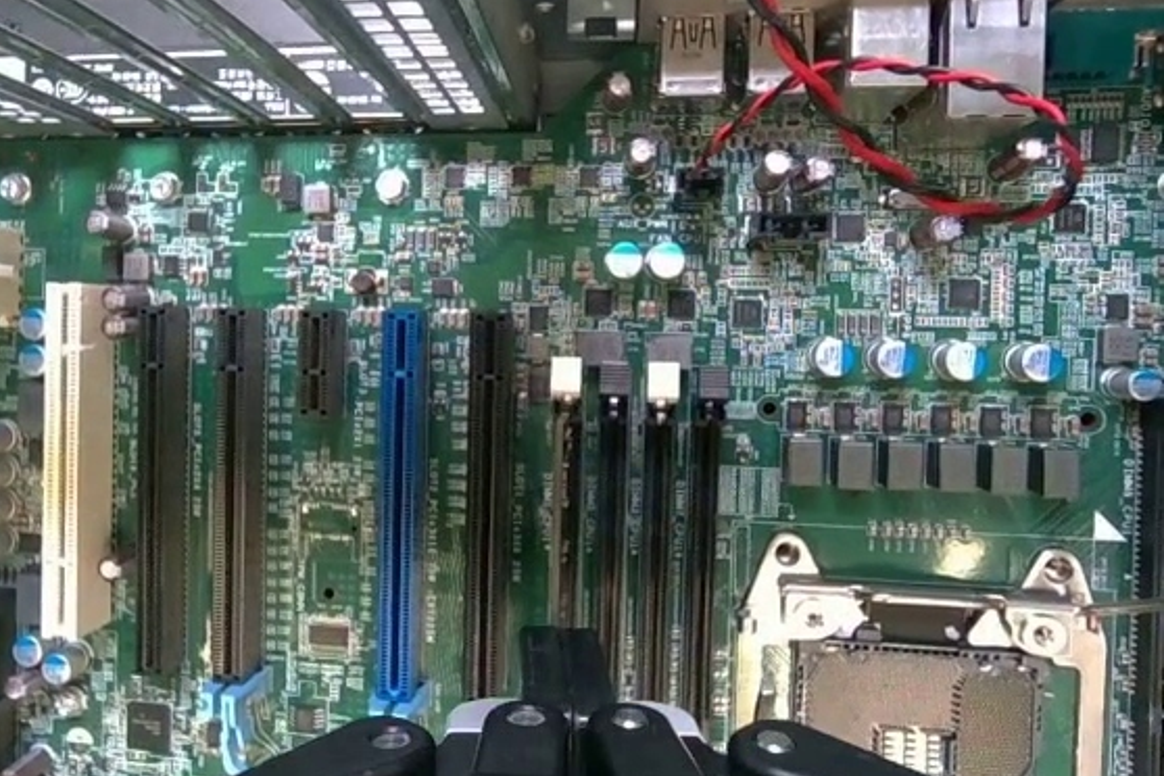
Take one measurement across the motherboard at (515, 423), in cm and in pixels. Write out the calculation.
Actual span ~ 26.4 cm
Edge pixels: (15, 423), (1142, 423)
Span in the image = 1142 - 15 = 1127 px
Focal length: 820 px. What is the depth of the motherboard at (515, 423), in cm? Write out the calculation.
Depth = focal length * actual span / span in the image = 820 * 26.4 / 1127 = 19.2 cm
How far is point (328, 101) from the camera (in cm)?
17.9
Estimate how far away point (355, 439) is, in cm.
20.0
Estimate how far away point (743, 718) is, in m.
0.185
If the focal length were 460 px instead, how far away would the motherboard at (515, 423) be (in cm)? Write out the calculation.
Depth = focal length * actual span / span in the image = 460 * 26.4 / 1127 = 10.8 cm
